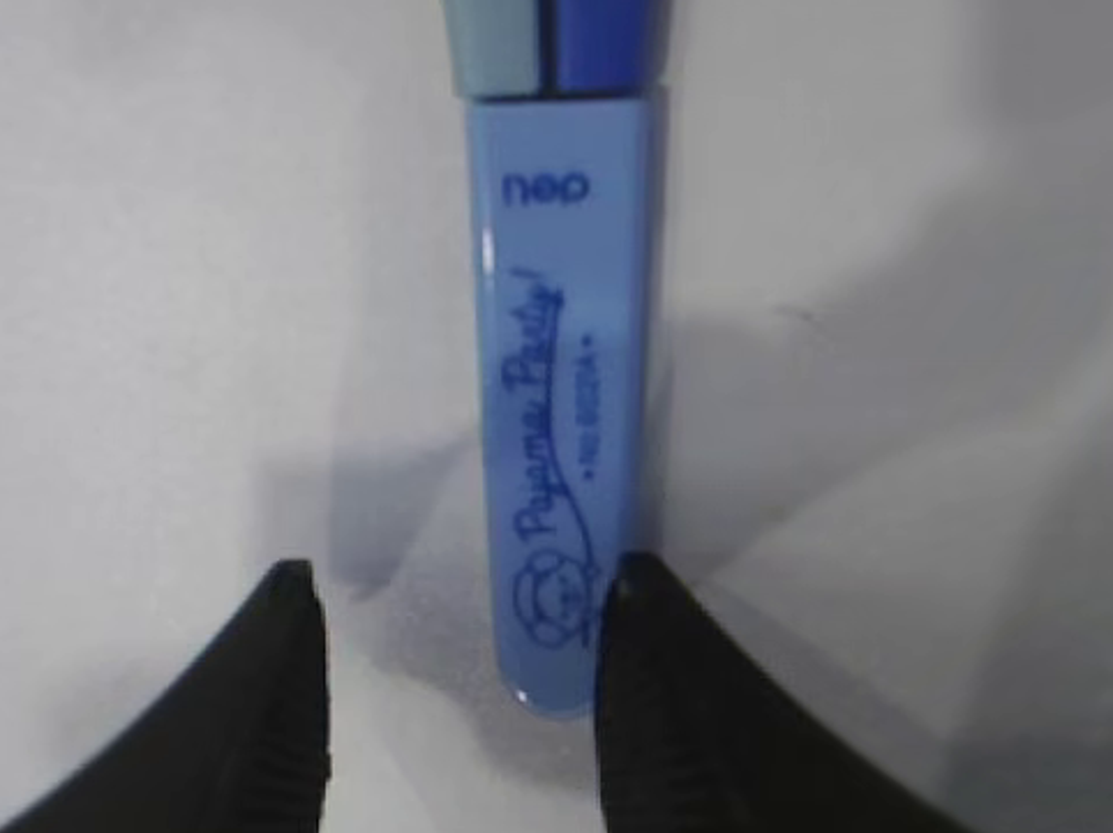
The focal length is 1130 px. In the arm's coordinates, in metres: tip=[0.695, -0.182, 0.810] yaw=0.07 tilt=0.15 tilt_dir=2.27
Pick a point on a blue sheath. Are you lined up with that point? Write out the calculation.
Blue sheath: pixel (564, 421)
Where the gripper would land: (463, 550)
Gap right in the picture ≈ 0.011 m
Gap up in the picture ≈ 0.017 m
Picture right, in the arm's axes = (cos(yaw), sin(yaw)) = (cos(0.07), sin(0.07)) = (0.998, 0.070)
Picture up, in the arm's axes = (-sin(yaw), cos(yaw)) = (-0.070, 0.998)
Move = gap right · picture right + gap up · picture up = 0.011 · (0.998, 0.070) + 0.017 · (-0.070, 0.998) = (0.010, 0.018) m
Goal = tip + move = (0.695, -0.182) + (0.010, 0.018) = (0.705, -0.164) m
Distance to move = √(0.010² + 0.018²) = 0.021 m
Lined up (within 0.02 m)? 0.021 ≥ 0.02, so no
